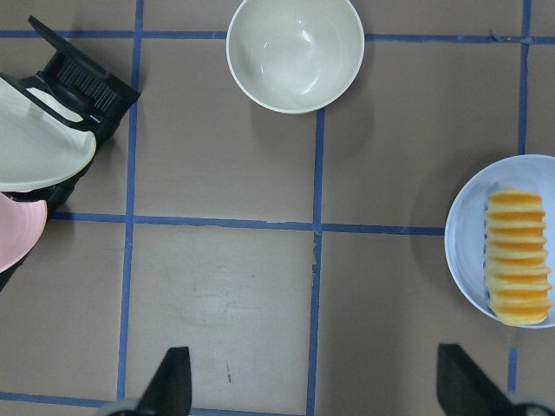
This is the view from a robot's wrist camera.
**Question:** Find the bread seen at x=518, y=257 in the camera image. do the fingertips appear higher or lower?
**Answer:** lower

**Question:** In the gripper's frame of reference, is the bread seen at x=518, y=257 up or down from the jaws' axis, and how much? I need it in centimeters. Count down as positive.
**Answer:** +2.7

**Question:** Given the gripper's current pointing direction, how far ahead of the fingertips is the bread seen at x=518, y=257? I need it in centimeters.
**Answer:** 27.8

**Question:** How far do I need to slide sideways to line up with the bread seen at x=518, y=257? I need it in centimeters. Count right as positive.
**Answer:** +24.5

